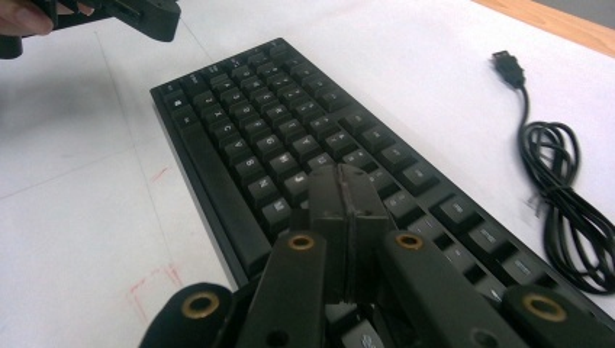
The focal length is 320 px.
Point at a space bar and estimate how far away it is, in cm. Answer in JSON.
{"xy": [242, 228], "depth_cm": 16.9}
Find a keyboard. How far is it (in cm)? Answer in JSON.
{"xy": [263, 122], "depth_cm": 21.7}
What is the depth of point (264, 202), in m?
0.178
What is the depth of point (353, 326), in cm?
13.3
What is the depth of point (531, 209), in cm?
18.6
